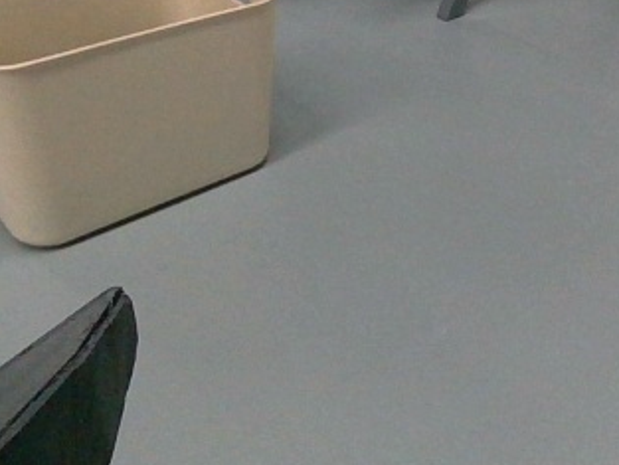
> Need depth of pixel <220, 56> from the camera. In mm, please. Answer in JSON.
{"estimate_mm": 935}
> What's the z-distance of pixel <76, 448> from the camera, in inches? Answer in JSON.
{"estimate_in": 3.5}
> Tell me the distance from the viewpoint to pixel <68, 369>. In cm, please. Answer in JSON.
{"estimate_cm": 8.5}
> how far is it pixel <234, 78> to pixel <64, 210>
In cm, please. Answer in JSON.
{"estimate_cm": 25.0}
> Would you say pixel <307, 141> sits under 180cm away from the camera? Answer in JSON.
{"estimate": true}
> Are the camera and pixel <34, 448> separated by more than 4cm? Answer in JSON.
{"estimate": true}
